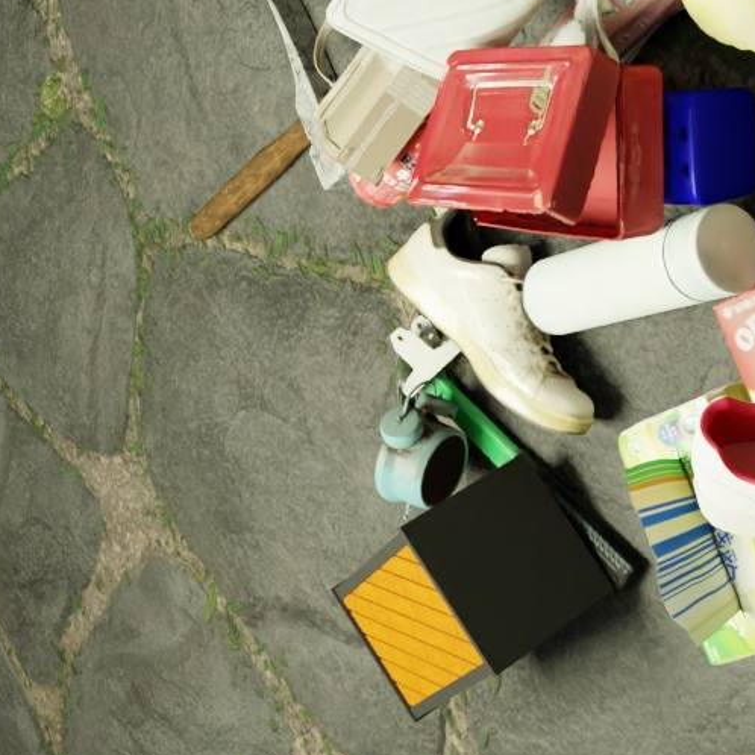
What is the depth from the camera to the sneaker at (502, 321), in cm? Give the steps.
Edge pixels: (417, 227), (592, 426)
Real size parallel to the image plane ≈ 22.7 cm
Apparent size = sqrt((592 - 417)^2 + (426 - 227)^2) = 265 px
Focal length ≈ 1390 px
Depth = focal length * real size / apparent size = 1390 * 22.7 / 265 = 119.1 cm
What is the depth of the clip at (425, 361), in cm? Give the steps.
Edge pixels: (401, 392), (454, 342)
Real size parallel to the image plane ≈ 6.7 cm
Apparent size = sqrt((454 - 401)^2 + (392 - 342)^2) = 73 px
Depth = focal length * real size / apparent size = 1390 * 6.7 / 73 = 127.6 cm
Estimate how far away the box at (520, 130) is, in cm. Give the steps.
Edge pixels: (418, 145), (663, 145)
Real size parallel to the image plane ≈ 17.6 cm
Apparent size = 663 - 418 = 245 px
Depth = focal length * real size / apparent size = 1390 * 17.6 / 245 = 99.9 cm
